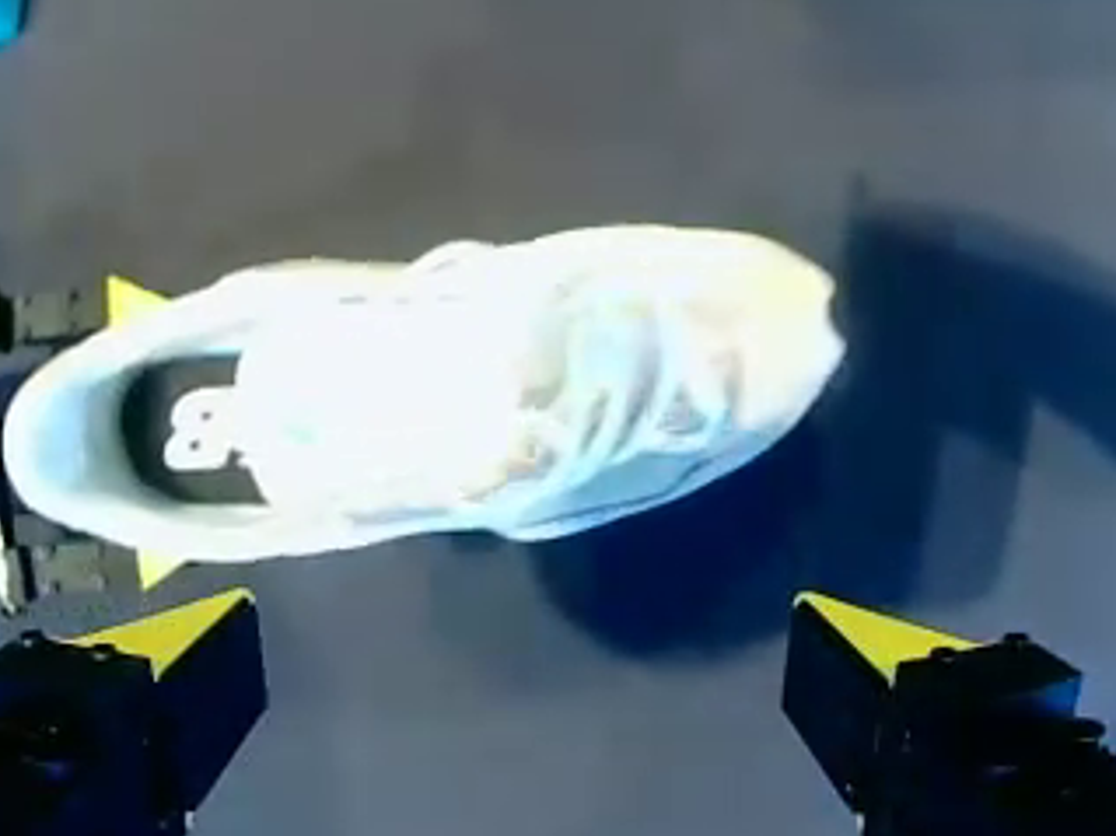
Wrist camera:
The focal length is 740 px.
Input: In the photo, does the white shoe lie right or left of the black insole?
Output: Right.
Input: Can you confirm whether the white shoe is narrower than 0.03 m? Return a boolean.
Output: False
